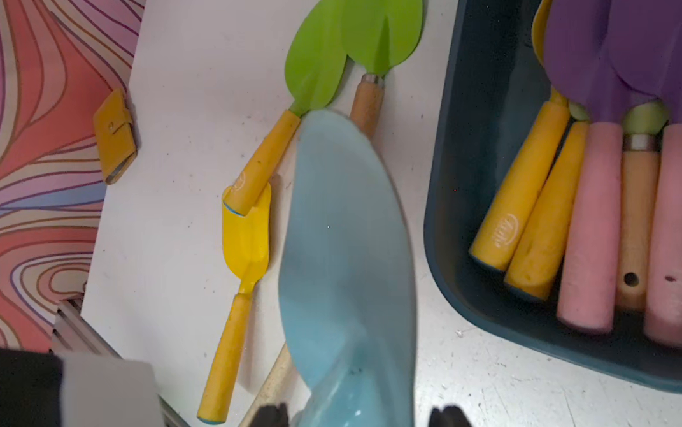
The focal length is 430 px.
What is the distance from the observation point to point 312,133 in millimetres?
116

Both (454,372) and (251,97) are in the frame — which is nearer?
(454,372)

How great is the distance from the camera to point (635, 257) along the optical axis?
0.704ft

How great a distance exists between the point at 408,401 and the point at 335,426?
35 mm

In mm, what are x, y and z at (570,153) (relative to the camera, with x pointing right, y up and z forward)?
(133, 33, 237)

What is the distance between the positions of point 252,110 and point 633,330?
0.373 meters

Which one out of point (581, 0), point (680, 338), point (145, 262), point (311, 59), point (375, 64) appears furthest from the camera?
point (145, 262)

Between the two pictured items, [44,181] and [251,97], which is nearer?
[251,97]

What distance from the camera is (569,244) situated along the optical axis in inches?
8.70

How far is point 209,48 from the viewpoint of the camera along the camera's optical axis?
1.652 feet

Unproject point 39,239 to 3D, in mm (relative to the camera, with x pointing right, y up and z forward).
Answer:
(-426, -32, 640)

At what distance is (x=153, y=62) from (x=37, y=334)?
41.5 centimetres

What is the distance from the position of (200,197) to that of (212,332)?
13.7 centimetres

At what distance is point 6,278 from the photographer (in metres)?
0.624

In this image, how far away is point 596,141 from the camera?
0.219 metres

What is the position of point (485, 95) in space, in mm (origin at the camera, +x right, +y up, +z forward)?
(95, 72, 270)

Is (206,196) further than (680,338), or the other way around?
(206,196)

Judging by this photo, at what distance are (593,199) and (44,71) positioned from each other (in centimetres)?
67.1

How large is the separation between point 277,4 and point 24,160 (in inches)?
16.44

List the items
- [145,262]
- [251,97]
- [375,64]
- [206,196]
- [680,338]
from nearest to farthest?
[680,338] → [375,64] → [251,97] → [206,196] → [145,262]

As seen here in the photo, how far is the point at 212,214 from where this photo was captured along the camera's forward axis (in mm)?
478

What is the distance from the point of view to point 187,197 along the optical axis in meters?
0.506

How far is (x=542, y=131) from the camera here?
0.248 meters
